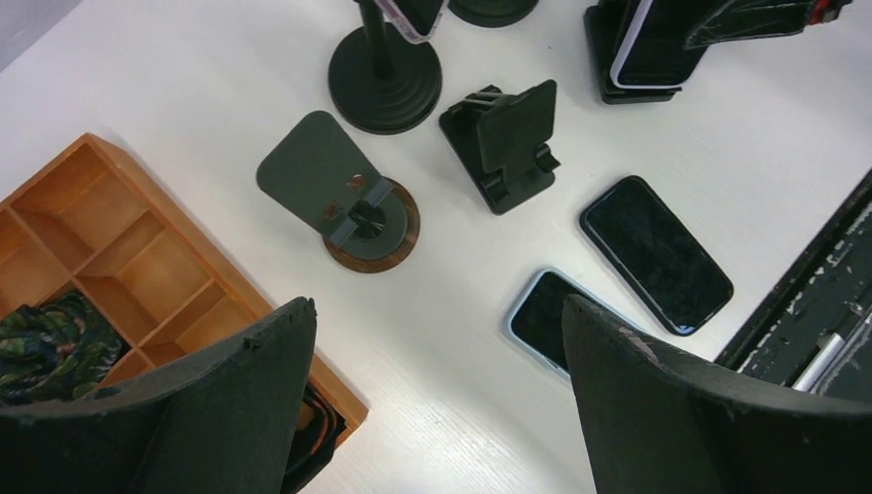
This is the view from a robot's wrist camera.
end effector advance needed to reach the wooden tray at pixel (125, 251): 17.1 centimeters.
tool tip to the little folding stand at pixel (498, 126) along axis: 20.2 centimeters.
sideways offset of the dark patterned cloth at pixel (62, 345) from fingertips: 29.2 centimeters to the left.
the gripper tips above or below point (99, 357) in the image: Above.
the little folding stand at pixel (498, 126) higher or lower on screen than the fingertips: Higher.
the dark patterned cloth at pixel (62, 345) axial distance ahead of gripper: 8.0 centimeters.
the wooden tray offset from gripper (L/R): 28.1 centimeters to the left.
